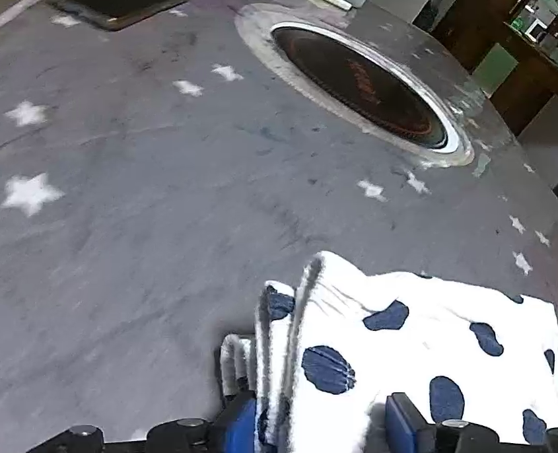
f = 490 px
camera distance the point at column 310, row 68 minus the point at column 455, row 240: 13.1 centimeters.
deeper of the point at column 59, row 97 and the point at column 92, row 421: The point at column 59, row 97.
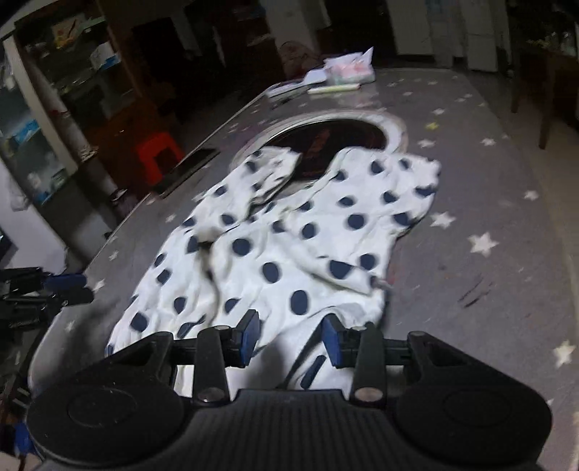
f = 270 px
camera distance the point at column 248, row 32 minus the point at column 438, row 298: 262.6 centimeters.
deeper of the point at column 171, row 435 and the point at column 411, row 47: The point at column 411, row 47.
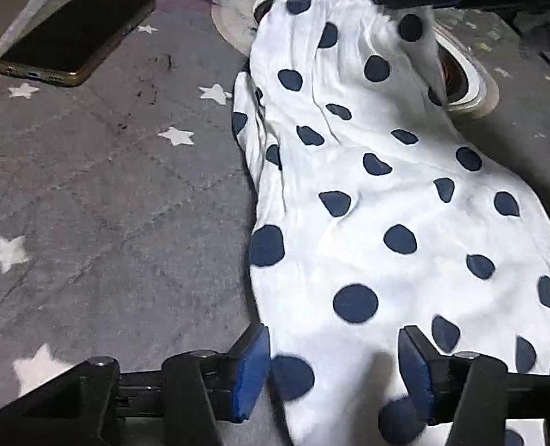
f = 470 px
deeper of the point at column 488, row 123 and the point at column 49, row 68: The point at column 488, row 123.
